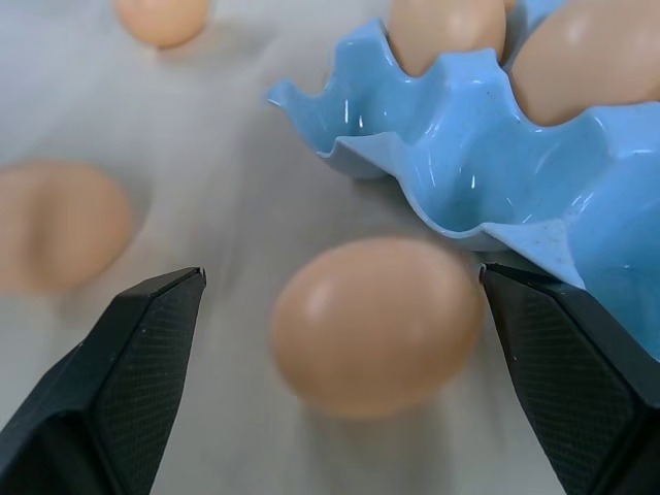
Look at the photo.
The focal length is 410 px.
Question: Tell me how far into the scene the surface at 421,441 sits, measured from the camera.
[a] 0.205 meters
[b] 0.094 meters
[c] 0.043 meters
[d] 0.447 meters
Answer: [b] 0.094 meters

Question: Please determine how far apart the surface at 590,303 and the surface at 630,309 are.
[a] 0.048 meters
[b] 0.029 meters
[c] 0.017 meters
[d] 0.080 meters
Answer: [a] 0.048 meters

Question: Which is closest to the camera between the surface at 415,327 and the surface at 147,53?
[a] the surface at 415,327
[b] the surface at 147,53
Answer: [a] the surface at 415,327

